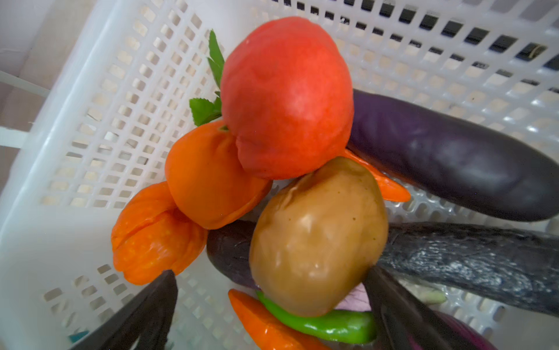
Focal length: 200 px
In top-left-origin pixel coordinates, is the y of the red tomato near column 287, row 97 minus the y of the green pepper near column 327, row 324 negative or positive? negative
Pushing the white basket near column 90, row 121 leftward: does that bring it nearer the image centre? no
